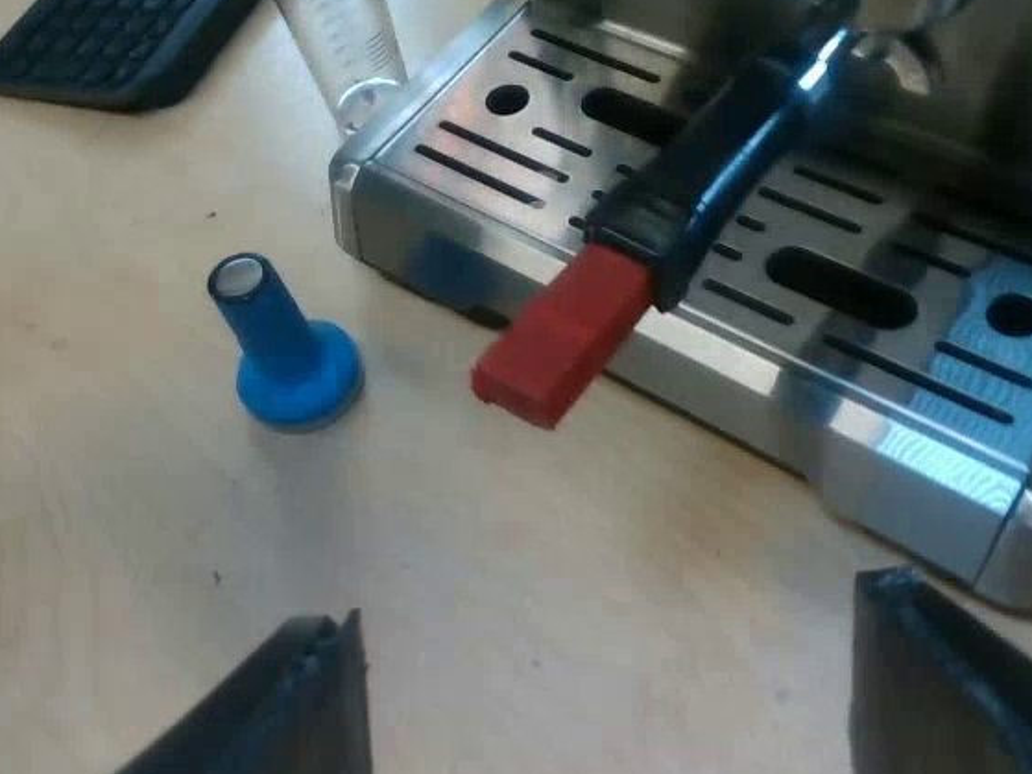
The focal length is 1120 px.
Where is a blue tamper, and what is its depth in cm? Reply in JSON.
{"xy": [287, 355], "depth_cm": 44.1}
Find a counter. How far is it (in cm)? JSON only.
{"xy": [536, 586], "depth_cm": 41.2}
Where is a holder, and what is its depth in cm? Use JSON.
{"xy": [693, 170], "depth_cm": 28.8}
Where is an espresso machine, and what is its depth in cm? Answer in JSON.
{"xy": [868, 457], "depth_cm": 36.8}
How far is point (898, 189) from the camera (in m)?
0.41
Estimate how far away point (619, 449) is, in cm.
43.9
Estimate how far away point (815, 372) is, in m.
0.38
